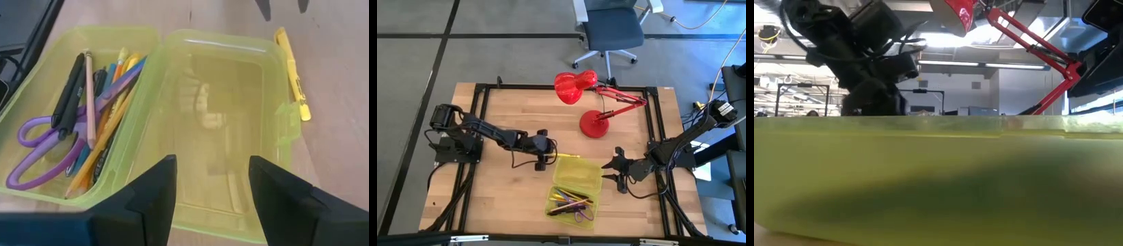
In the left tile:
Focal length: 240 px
(1) Relative to the gripper, how far over to the left or right is the school supplies at (83, 109)? Roughly is fine.
Solution: Left 0.12 m.
(2) How far must the jaws travel forward to reach the level of the school supplies at (83, 109)? Roughly is fine.
Solution: 0.14 m.
